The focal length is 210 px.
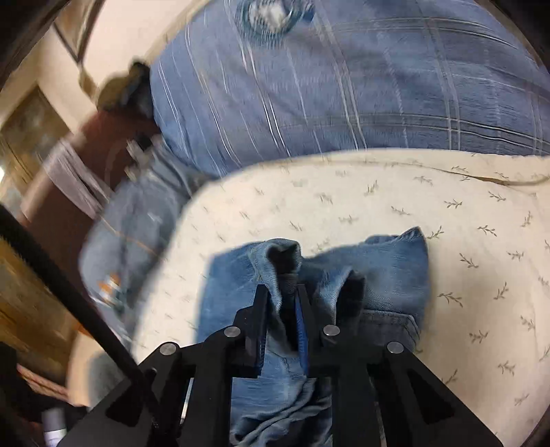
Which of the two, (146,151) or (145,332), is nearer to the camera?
(145,332)

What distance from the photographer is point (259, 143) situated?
419 mm

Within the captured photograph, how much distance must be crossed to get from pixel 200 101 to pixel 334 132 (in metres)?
0.350

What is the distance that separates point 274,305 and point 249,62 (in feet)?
1.405

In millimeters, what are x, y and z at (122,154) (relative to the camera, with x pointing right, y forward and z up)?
(-570, 577, 296)

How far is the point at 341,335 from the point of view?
0.074 metres

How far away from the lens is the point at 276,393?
0.378 feet

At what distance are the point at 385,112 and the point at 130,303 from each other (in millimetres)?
637

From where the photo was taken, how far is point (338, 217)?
0.857 feet

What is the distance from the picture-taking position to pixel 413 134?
0.812ft

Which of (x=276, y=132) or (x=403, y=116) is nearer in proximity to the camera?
(x=403, y=116)

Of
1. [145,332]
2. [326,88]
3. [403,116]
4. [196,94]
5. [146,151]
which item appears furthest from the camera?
[146,151]

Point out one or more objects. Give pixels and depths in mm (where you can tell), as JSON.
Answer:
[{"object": "sheet", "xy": [447, 213], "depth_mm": 186}, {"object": "pants", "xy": [388, 264]}]

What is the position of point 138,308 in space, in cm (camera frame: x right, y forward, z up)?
(-31.5, 37.7, -16.3)

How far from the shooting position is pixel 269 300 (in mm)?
109

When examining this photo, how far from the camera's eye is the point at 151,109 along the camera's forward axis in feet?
2.233

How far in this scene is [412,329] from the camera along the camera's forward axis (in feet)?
0.414

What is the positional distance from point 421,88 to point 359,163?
0.161 metres
